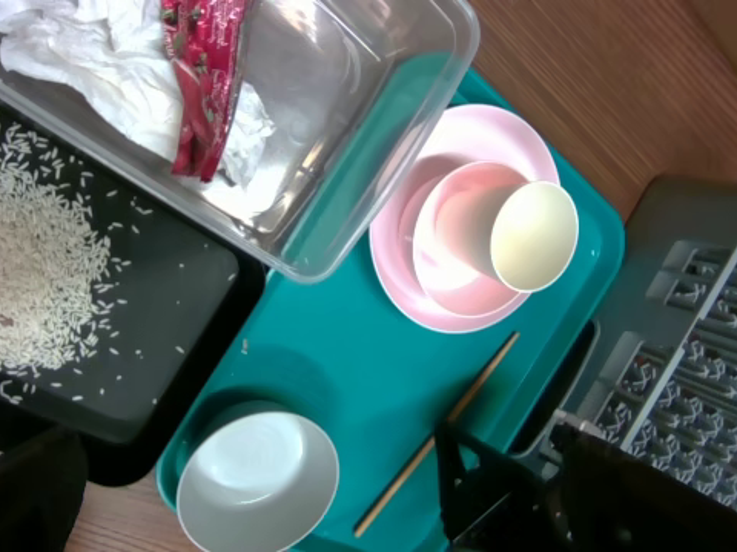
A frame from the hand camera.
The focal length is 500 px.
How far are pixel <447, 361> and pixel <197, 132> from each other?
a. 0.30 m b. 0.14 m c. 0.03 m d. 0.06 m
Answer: a
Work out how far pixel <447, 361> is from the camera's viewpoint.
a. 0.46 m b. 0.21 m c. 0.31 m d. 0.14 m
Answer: a
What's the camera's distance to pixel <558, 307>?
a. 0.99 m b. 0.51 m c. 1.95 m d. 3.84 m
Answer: b
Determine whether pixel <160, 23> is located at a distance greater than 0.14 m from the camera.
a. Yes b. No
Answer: a
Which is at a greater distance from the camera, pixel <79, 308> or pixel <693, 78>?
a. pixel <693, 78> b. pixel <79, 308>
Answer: a
